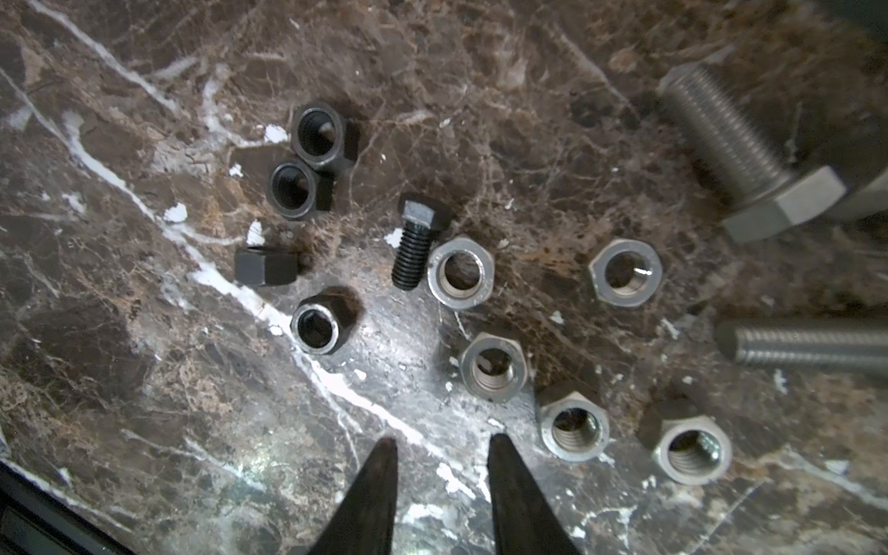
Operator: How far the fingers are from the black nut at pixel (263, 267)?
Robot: 86 mm.
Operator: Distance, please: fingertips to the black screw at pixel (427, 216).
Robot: 70 mm.
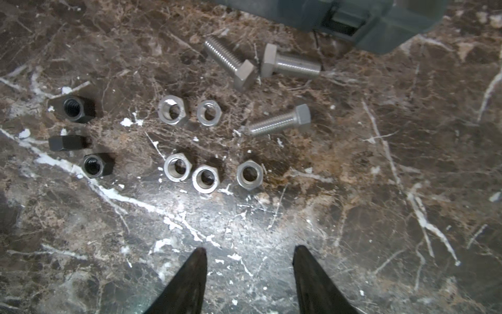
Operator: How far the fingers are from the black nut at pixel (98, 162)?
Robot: 170 mm.
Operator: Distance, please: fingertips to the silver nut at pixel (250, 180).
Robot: 79 mm.
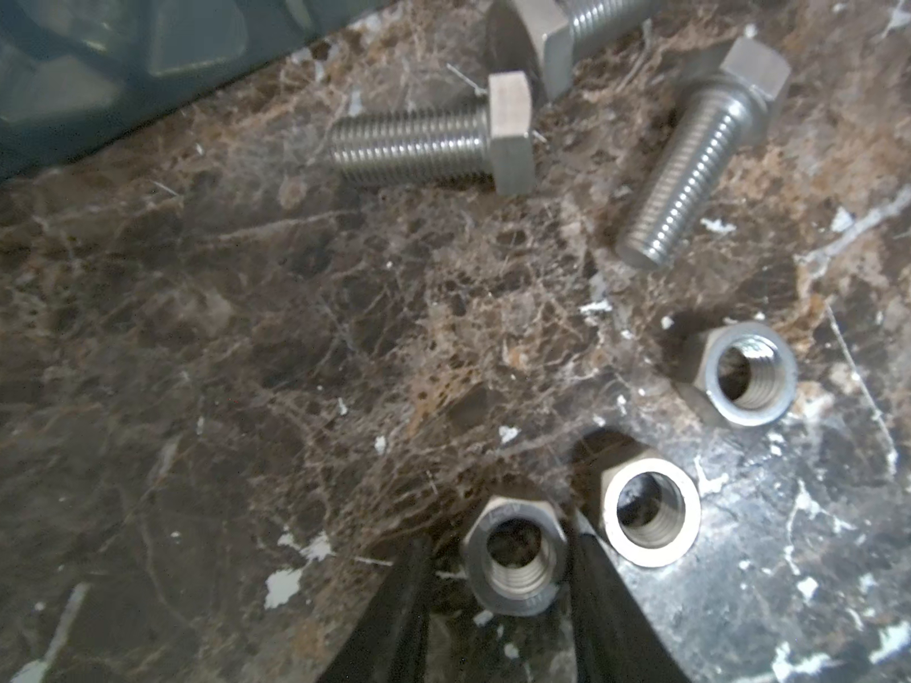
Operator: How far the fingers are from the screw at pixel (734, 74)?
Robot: 119 mm.
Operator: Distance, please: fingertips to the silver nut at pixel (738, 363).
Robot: 79 mm.
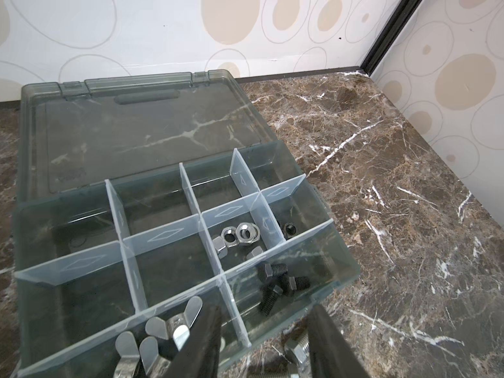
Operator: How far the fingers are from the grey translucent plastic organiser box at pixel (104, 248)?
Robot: 174 mm.
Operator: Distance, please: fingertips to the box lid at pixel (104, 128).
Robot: 340 mm.
